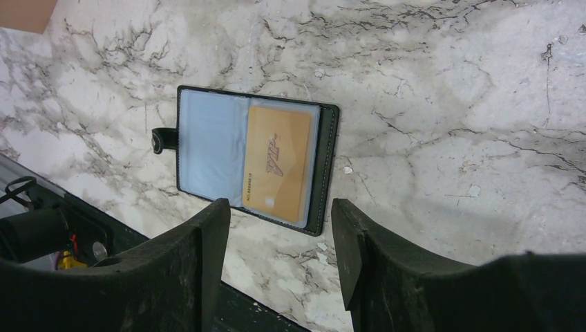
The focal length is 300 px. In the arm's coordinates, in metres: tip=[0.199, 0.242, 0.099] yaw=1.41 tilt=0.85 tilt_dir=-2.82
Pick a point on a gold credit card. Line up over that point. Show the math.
Gold credit card: at (277, 136)
Spot straight below the gripper: (339, 176)
Gap right in the picture ≈ -0.046 m
Gap up in the picture ≈ 0.030 m
Picture right, in the arm's axes = (cos(yaw), sin(yaw)) = (cos(1.41), sin(1.41)) = (0.160, 0.987)
Picture up, in the arm's axes = (-sin(yaw), cos(yaw)) = (-0.987, 0.160)
Move = gap right × picture right + gap up × picture up = -0.046 × (0.160, 0.987) + 0.030 × (-0.987, 0.160) = (-0.037, -0.041) m
Target = tip + move = (0.199, 0.242) + (-0.037, -0.041) = (0.162, 0.201) m
Length of the move = √((-0.037)² + (-0.041)²) = 0.055 m
Lined up before the move (within 0.02 m)? 0.055 ≥ 0.02, so no
